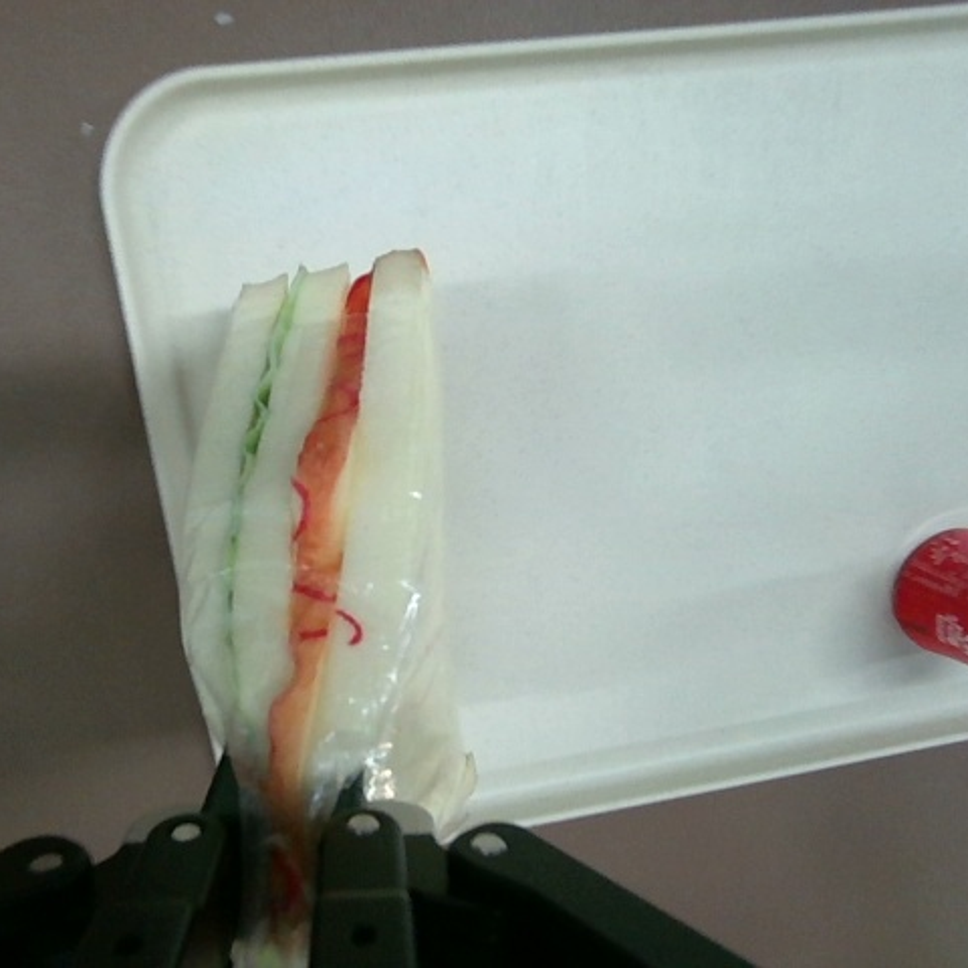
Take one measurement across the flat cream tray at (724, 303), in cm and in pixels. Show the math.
Physical size: about 27.7 cm
Opposite edges: (568, 40), (632, 805)
Size in pixels = sqrt((632 - 568)^2 + (805 - 40)^2) = 768 px
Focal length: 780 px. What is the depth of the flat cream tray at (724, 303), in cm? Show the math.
Depth = focal length * physical size / size in pixels = 780 * 27.7 / 768 = 28.1 cm
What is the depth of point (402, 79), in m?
0.237
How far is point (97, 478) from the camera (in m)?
0.256
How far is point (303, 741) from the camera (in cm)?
12.4
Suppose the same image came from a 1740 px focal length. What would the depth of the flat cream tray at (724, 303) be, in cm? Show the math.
Depth = focal length * physical size / size in pixels = 1740 * 27.7 / 768 = 62.8 cm
